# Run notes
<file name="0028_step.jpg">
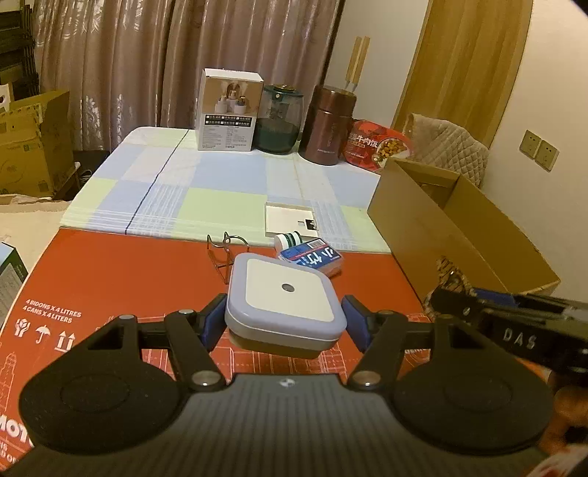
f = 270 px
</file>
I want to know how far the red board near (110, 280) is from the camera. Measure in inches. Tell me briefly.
11.4in.
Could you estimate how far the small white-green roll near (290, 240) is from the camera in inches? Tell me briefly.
Close to 15.2in.
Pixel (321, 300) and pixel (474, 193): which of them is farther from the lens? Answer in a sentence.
The farther one is pixel (474, 193).
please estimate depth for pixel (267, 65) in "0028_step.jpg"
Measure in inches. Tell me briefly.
Maybe 49.5in.
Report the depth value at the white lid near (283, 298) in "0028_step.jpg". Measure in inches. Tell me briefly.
Looks like 5.3in.
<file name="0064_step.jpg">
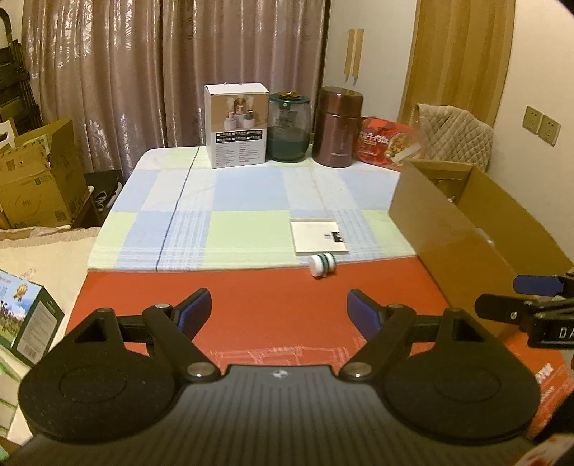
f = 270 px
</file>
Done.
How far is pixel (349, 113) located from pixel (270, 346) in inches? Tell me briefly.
Somewhere around 20.8in.
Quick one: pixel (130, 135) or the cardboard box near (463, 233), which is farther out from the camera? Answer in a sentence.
I think pixel (130, 135).
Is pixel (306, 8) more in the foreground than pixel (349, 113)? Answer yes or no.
no
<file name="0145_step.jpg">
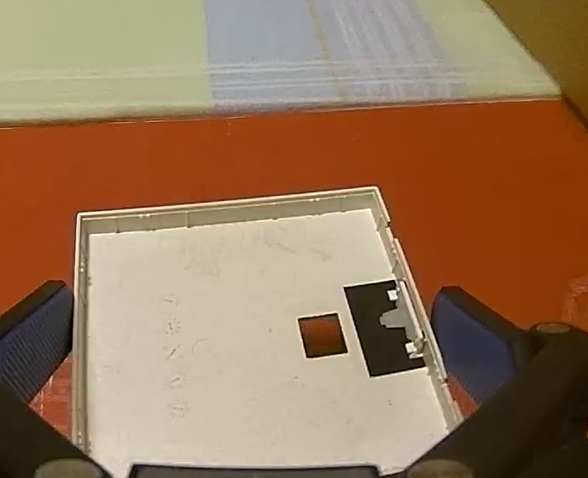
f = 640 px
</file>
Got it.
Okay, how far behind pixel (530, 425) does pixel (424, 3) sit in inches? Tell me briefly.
13.4in.
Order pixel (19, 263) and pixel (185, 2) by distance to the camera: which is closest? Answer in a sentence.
The nearer one is pixel (19, 263).
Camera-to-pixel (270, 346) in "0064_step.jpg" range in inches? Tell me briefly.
About 11.7in from the camera.
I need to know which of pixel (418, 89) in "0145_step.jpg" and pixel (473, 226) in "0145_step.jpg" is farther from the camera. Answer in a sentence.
The farther one is pixel (418, 89) in "0145_step.jpg".
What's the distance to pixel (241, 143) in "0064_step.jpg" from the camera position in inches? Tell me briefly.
Close to 23.2in.
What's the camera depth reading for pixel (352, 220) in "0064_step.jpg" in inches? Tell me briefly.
19.5in.
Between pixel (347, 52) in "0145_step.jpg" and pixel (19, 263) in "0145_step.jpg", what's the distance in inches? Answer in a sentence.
I get 8.8in.
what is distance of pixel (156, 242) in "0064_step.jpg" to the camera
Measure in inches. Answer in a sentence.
The depth is 16.2in.
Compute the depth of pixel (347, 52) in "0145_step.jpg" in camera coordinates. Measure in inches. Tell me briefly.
Approximately 14.5in.
